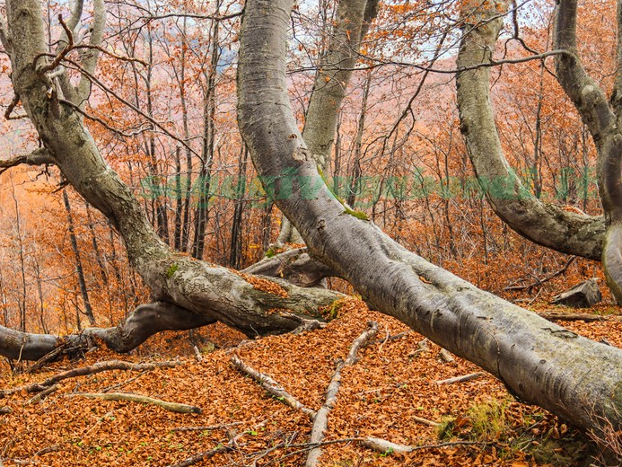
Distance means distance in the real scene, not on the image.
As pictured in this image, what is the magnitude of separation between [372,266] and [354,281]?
14 cm

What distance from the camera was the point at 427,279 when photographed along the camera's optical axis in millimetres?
2508

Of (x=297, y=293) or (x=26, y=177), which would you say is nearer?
(x=297, y=293)

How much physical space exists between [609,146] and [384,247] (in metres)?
4.96

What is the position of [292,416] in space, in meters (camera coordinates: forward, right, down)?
(3.51, -0.12, 1.21)

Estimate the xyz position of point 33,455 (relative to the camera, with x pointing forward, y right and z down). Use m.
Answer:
(3.64, -1.81, 1.46)

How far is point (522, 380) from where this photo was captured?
217 cm

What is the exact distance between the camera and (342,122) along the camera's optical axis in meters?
15.0

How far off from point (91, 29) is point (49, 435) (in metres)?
6.35

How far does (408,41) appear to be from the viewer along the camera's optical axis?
511 cm

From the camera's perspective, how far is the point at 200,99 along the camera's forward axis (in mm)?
13228

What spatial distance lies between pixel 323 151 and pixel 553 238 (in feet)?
11.2

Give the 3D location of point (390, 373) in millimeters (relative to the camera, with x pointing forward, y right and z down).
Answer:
(4092, 635, 1101)

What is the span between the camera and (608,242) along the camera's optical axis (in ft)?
20.4

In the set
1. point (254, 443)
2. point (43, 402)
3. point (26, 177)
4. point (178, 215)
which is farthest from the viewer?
point (26, 177)

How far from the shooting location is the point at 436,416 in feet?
9.92

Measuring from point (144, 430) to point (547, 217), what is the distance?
18.6 ft

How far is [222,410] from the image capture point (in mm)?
3897

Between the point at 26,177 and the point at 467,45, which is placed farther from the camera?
the point at 26,177

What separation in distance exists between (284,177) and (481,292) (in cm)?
117

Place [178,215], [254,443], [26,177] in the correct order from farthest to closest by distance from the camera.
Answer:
[26,177]
[178,215]
[254,443]

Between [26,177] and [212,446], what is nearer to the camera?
[212,446]

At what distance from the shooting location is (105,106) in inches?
492
